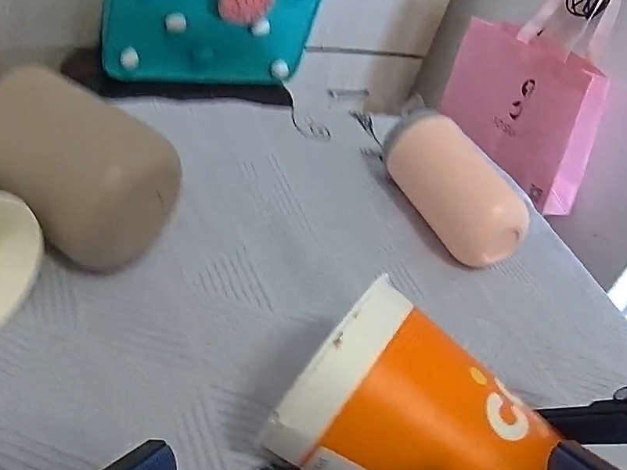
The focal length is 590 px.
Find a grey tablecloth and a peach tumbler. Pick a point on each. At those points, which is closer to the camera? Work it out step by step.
Grey tablecloth: pixel (192, 265), depth ≈ 29.4 cm
Peach tumbler: pixel (459, 195), depth ≈ 35.2 cm
Comparison: 29.4 < 35.2
Closer to the camera: grey tablecloth
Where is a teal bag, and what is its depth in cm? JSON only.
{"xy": [208, 15], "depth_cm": 66.1}
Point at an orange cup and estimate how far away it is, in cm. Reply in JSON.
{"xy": [412, 437], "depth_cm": 18.8}
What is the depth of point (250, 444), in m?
0.23
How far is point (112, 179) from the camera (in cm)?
23.1
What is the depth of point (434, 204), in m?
0.37
